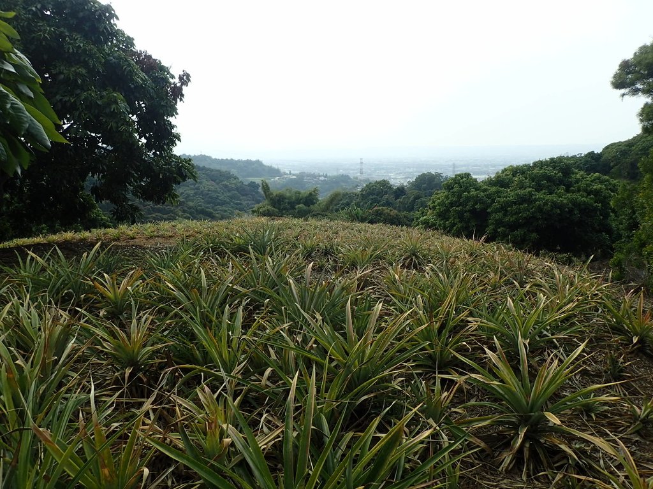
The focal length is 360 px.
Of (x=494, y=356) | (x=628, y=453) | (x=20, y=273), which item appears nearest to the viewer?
(x=628, y=453)

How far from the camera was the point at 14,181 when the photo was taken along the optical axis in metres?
5.82

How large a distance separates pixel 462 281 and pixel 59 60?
6.35m

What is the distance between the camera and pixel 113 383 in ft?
6.51

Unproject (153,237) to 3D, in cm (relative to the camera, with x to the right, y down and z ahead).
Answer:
(-389, -16, 800)

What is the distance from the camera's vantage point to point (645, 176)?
7.53 m

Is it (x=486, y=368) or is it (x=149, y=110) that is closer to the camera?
(x=486, y=368)

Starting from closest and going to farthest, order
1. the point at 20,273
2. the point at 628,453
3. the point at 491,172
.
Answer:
the point at 628,453 → the point at 20,273 → the point at 491,172

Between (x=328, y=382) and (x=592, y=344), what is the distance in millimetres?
2023

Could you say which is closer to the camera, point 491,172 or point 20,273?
point 20,273

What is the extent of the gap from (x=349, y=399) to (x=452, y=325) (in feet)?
3.40

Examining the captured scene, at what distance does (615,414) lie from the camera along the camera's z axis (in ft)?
6.30

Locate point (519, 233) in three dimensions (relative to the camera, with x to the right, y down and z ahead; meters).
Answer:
(7.10, -0.41, 13.08)

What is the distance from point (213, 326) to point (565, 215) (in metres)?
14.5

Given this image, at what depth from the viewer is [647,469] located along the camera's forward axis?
1.56 m

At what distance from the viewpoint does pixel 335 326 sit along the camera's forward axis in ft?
8.36

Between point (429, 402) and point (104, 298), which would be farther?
point (104, 298)

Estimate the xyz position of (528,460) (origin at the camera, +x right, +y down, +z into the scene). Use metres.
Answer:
(0.93, 0.99, 1.64)

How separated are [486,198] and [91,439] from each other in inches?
608

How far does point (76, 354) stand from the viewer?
5.89 feet

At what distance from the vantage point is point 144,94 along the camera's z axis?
241 inches

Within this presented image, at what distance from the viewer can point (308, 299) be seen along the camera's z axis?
266 centimetres

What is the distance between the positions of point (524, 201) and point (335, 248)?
11400 millimetres
